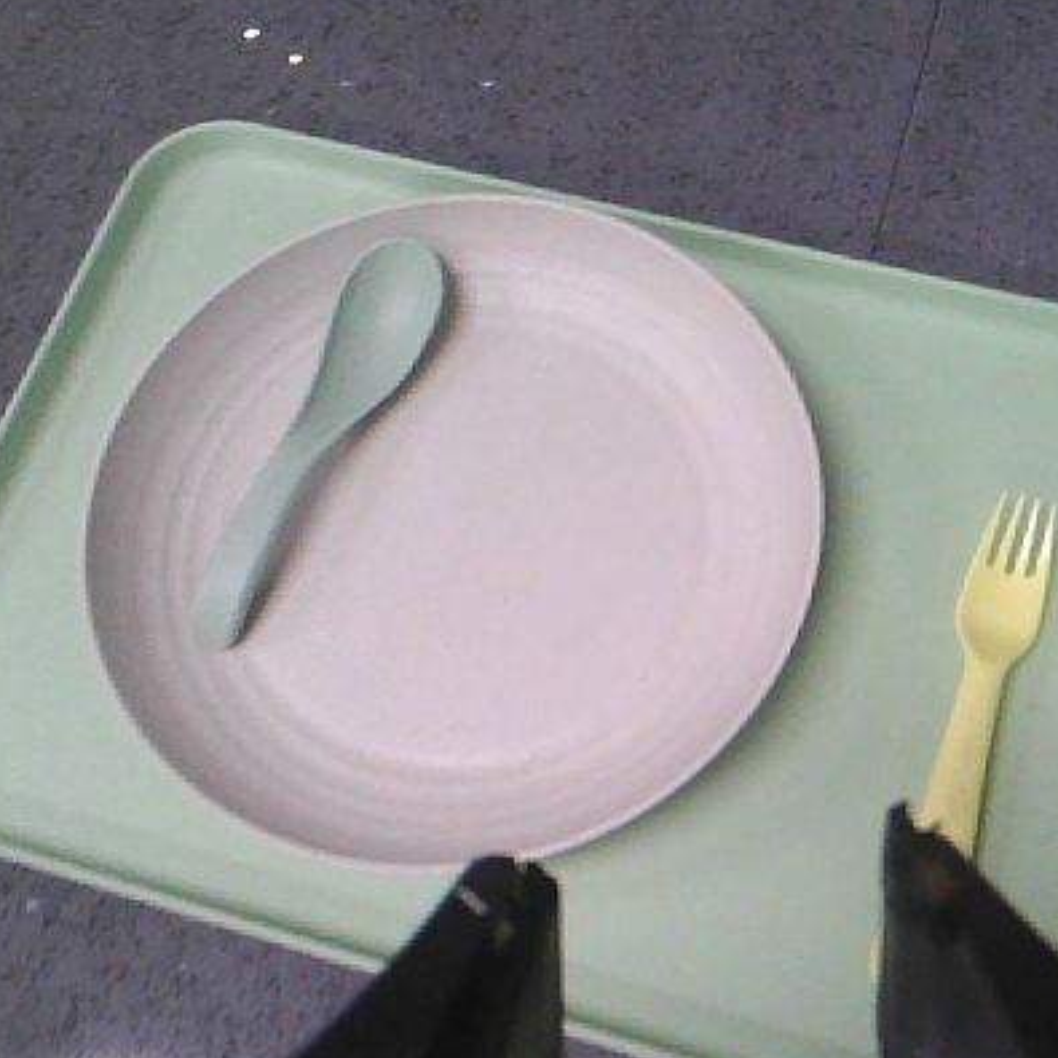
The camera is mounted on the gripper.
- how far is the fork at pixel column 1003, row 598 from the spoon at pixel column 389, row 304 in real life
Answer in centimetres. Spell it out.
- twenty-two centimetres
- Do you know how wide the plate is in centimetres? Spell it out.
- twenty-two centimetres
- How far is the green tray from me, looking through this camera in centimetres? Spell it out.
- thirty-eight centimetres
